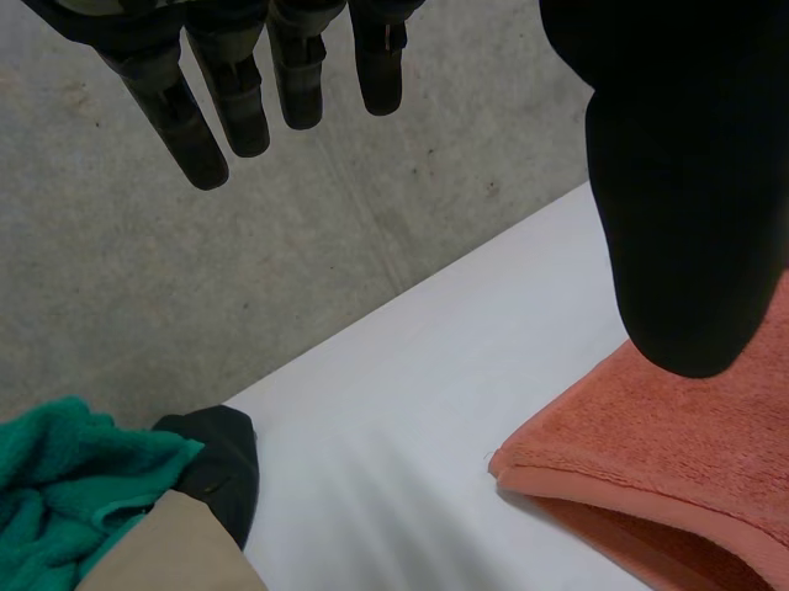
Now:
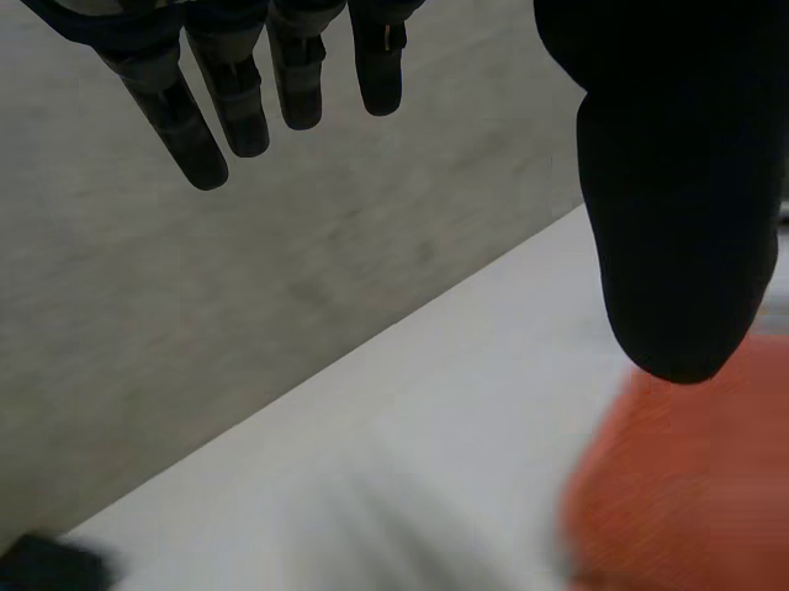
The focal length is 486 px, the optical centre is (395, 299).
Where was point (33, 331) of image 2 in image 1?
[168, 248]
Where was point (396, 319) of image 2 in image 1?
[466, 251]
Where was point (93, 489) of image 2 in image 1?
[213, 386]
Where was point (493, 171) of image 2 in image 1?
[556, 115]
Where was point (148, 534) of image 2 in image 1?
[270, 412]
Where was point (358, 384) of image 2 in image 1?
[438, 299]
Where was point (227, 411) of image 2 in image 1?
[320, 327]
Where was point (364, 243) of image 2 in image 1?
[438, 179]
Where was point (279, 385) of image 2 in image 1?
[364, 306]
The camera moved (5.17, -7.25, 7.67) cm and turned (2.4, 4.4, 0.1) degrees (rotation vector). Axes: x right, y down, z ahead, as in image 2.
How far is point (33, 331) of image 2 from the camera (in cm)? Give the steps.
Same point in image 1: (168, 248)
Lens distortion: small
With the camera's turn undone = (168, 248) rotated by (-2.4, -4.4, -0.1) degrees = (122, 267)
Parallax in x = 122 - 33 = 89 px
Pixels from centre = 122 - 395 = -273 px
Depth = (focal length × move right - pixels from centre × move ahead) / parallax = (486 × 5.17 - (-273) × 7.67) / 89 = (2512.62 - (-2093.91)) / 89 = 4606.53 / 89 = 51.8 cm
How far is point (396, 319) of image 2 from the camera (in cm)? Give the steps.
Same point in image 1: (466, 251)
Lens distortion: small
With the camera's turn undone = (466, 251) rotated by (-2.4, -4.4, -0.1) degrees = (428, 272)
Parallax in y = 272 - 319 = -47 px
Pixels from centre = 272 - 299 = -27 px
Depth = (focal length × move down - pixels from centre × move ahead) / parallax = (486 × (-7.25) - (-27) × 7.67) / (-47) = (-3523.5 - (-207.09)) / (-47) = -3316.41 / (-47) = 70.6 cm
